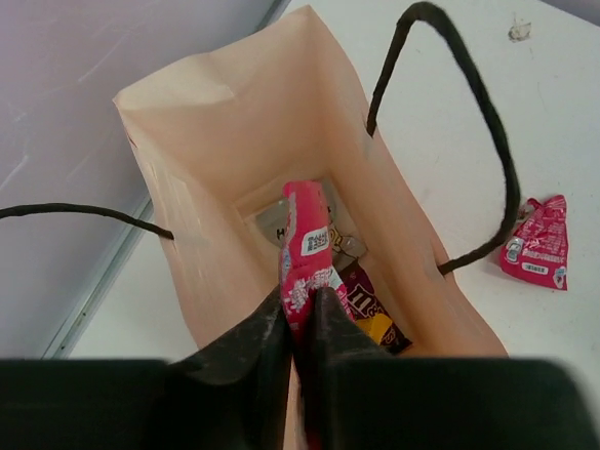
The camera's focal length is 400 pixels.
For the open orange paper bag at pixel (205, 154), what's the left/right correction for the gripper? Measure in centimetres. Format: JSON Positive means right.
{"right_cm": -6.9}
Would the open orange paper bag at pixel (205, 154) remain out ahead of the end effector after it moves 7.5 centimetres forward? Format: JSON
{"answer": true}
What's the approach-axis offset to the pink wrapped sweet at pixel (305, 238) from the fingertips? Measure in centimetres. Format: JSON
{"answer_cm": 0.5}
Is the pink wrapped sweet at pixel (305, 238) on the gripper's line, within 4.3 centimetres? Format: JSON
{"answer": true}
